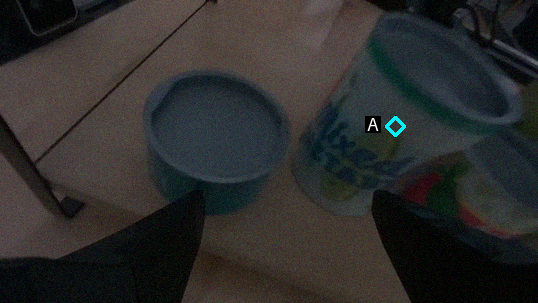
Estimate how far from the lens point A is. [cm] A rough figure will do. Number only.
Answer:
10
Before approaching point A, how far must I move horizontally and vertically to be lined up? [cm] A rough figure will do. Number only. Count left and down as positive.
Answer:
[-4, -3]
